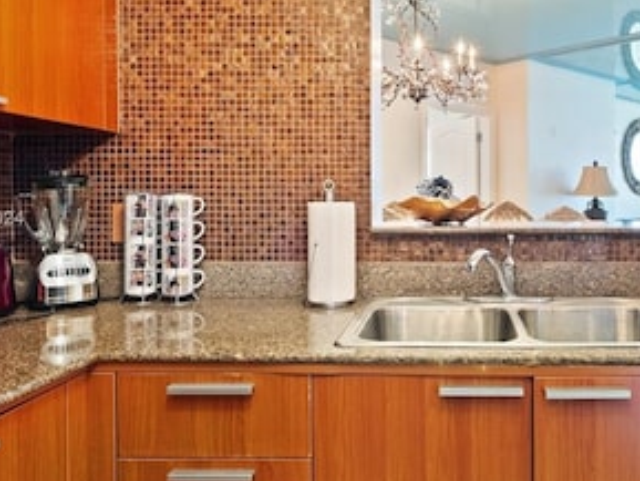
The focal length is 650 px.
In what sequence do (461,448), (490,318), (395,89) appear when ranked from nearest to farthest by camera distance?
(461,448)
(490,318)
(395,89)

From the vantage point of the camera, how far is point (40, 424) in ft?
4.51

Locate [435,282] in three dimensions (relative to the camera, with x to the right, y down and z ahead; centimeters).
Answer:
(38, 14, 207)

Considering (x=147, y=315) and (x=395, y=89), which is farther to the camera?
(x=395, y=89)

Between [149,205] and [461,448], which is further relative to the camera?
[149,205]

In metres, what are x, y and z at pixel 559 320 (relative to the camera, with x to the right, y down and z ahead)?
(0.72, 0.24, 1.86)

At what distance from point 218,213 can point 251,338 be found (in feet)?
2.33

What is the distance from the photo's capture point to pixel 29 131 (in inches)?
90.6

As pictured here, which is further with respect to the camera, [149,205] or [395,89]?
[395,89]

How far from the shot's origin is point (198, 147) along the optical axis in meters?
2.21

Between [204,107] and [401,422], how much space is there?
127 centimetres

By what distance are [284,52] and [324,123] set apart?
26cm

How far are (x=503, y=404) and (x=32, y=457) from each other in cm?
91

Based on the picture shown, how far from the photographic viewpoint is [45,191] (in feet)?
6.94

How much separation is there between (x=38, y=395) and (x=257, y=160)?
40.7 inches

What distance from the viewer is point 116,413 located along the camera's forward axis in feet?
4.99

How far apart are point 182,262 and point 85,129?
0.55m

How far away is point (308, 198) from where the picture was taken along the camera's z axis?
216 centimetres

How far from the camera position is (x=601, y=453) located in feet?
4.29

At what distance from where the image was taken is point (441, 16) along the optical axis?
514 centimetres

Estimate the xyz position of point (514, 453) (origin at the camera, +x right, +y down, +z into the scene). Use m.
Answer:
(0.42, 0.46, 1.34)

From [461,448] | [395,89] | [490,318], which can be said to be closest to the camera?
[461,448]

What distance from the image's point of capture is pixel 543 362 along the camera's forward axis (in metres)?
1.31
